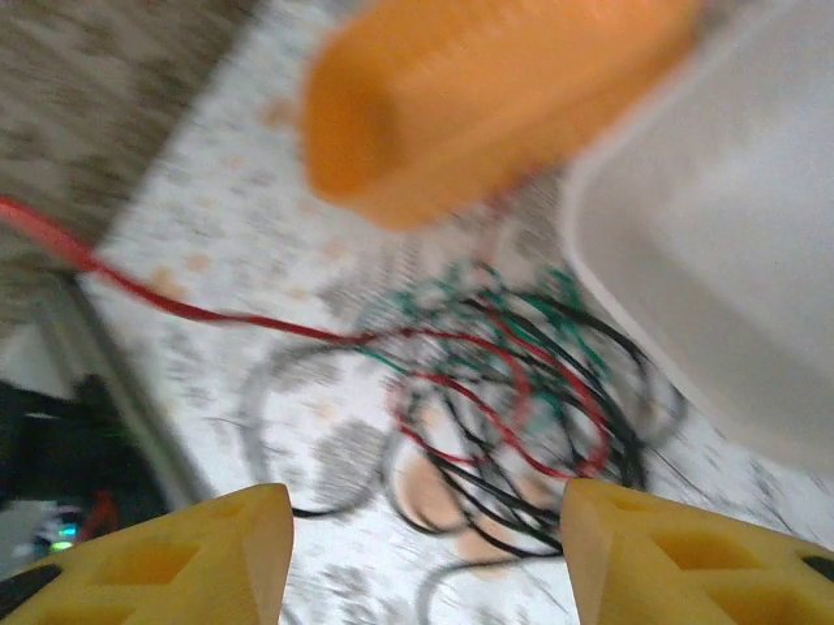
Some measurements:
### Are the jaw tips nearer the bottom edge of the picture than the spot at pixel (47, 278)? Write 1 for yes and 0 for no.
1

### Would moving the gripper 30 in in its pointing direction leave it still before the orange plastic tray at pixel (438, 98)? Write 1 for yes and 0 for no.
0

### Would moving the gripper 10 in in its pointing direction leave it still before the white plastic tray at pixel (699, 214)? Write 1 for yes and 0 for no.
0

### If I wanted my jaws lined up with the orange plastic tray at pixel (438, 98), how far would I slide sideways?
Right 0.6 in

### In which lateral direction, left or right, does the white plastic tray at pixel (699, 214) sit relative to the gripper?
Right

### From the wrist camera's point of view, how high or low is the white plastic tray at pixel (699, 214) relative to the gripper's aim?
Up 0.3 in

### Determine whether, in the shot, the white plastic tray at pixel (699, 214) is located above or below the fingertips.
Above

